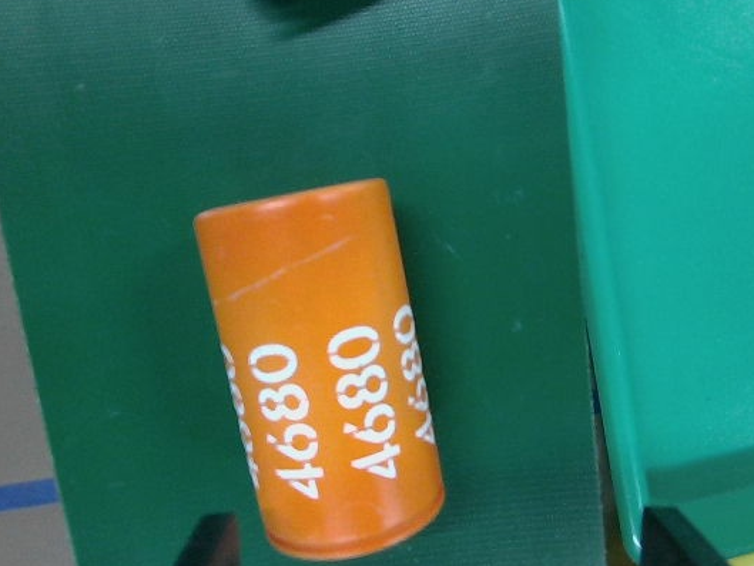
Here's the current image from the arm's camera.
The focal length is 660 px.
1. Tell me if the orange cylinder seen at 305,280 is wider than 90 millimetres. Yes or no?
no
